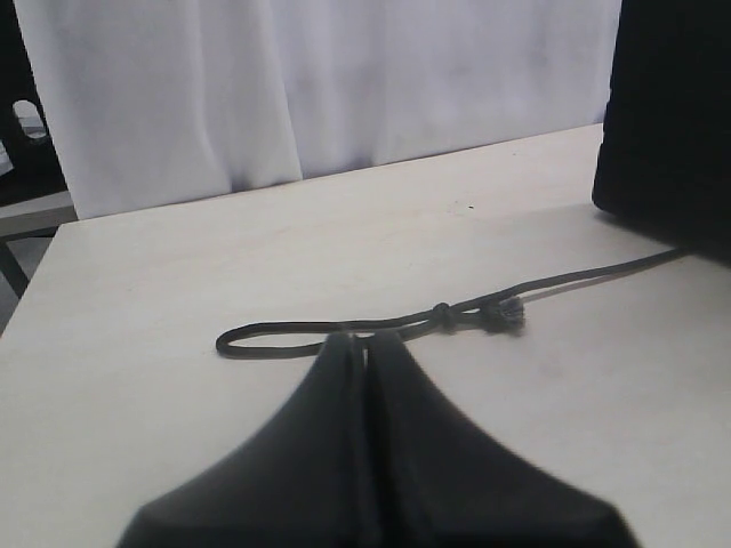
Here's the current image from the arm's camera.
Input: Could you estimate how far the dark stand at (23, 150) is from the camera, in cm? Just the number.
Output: 95.3
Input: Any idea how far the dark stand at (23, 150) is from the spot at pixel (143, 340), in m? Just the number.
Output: 0.700
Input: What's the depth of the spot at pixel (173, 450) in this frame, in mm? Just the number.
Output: 338
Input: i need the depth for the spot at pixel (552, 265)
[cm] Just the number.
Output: 46.7
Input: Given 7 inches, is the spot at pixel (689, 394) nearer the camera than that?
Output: Nope
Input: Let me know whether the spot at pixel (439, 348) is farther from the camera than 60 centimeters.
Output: Nope
